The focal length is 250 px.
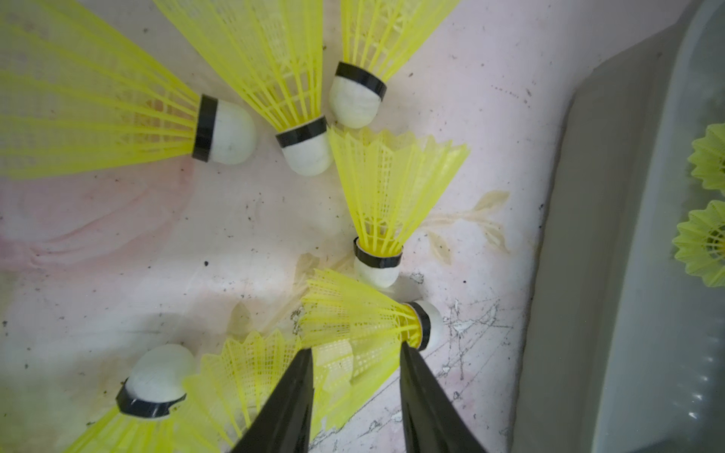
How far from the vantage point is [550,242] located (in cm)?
16.9

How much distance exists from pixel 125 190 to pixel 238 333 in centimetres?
8.5

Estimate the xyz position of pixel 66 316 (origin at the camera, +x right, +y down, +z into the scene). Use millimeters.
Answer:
(-135, 42, 118)

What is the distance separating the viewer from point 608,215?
130mm

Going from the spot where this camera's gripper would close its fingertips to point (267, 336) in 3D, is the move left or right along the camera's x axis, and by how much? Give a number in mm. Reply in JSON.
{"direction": "left", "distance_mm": 50}

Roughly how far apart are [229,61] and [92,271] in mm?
112

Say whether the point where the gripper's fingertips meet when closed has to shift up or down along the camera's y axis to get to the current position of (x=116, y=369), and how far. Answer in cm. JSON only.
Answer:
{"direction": "down", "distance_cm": 1.9}

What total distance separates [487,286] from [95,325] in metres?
0.22

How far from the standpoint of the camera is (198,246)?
129 mm

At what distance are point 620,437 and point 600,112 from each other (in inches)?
10.71

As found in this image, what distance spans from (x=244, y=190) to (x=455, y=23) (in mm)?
150

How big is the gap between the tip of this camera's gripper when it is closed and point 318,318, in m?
0.06

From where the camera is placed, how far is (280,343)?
0.474 feet

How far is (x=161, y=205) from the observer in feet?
0.40

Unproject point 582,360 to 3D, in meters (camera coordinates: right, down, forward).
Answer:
(0.120, 0.070, 0.135)

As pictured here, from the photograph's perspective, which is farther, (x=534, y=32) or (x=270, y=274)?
(x=534, y=32)

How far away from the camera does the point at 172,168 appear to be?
0.12 meters

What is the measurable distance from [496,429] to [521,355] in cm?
5.6

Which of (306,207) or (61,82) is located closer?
(61,82)

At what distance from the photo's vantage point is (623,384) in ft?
0.72

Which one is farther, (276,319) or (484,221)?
(484,221)

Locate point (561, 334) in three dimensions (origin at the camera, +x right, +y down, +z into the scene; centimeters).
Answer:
(12.2, 6.4, 15.2)

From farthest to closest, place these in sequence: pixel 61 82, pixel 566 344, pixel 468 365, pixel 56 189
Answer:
pixel 468 365 → pixel 566 344 → pixel 56 189 → pixel 61 82

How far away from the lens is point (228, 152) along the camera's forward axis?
4.28 inches

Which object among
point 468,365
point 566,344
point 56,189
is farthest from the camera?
point 468,365

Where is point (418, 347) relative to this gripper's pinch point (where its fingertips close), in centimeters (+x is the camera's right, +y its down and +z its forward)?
(3.3, 1.3, 4.1)

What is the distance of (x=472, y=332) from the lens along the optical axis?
0.582ft
